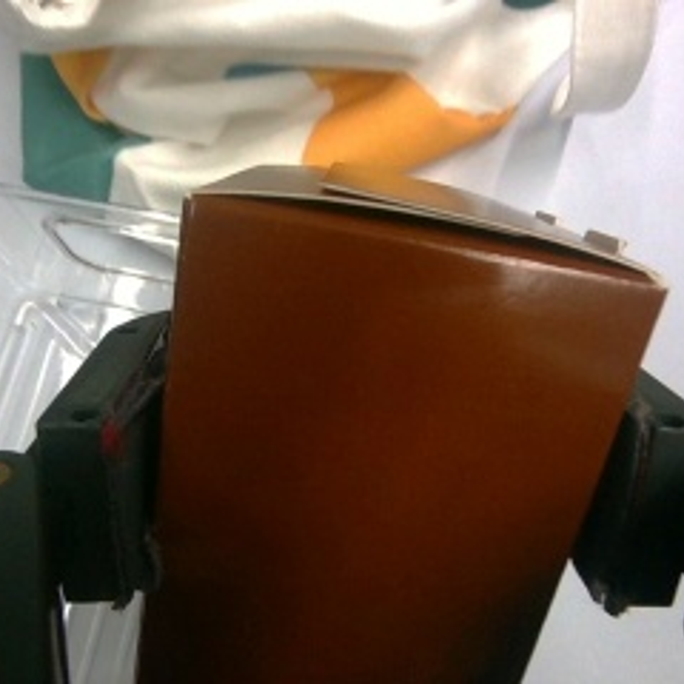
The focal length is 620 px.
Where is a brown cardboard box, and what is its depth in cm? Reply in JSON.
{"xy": [408, 334], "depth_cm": 7.0}
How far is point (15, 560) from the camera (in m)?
0.06
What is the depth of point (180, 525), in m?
0.08
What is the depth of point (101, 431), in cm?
7.1
